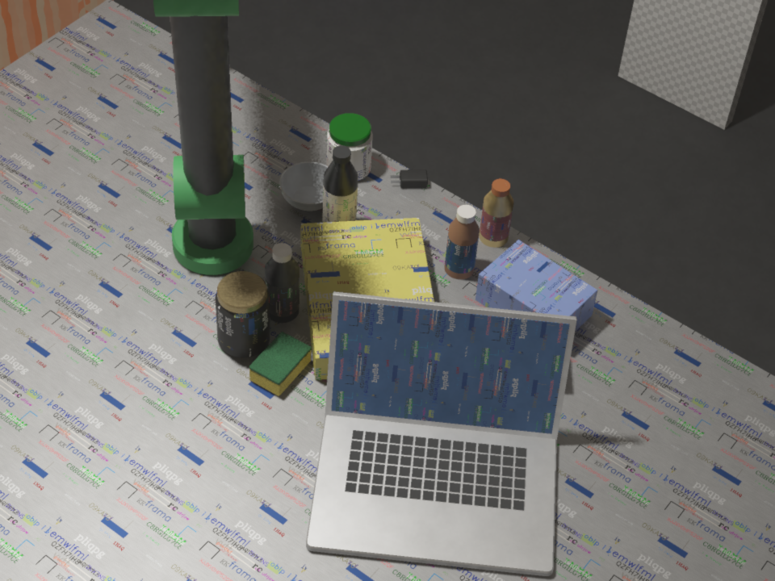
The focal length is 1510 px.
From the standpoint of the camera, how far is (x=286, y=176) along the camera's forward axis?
261.0 centimetres

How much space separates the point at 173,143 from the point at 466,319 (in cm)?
76.8

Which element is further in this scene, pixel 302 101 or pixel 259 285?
pixel 302 101

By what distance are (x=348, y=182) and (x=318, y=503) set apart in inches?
21.81

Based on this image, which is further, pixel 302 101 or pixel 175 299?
pixel 302 101

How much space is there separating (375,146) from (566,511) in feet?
5.388

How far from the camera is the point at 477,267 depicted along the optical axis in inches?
99.74

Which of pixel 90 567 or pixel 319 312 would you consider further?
pixel 319 312

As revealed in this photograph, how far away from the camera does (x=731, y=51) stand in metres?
3.625

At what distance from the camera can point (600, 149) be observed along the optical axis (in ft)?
12.209

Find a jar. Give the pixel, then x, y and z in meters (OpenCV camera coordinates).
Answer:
[353, 138], at (-0.057, -0.260, 2.580)

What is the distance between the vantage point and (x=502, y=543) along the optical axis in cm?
216.6

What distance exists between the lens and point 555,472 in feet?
7.390

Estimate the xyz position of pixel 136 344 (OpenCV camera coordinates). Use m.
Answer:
(-0.397, 0.086, 2.388)

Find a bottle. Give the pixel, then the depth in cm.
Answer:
(282,284), 236.3 cm

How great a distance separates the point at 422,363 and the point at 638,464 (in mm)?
364

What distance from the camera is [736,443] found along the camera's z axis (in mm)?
2318

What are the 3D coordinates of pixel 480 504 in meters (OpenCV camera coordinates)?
(0.136, 0.313, 2.207)

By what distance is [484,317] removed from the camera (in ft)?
7.182
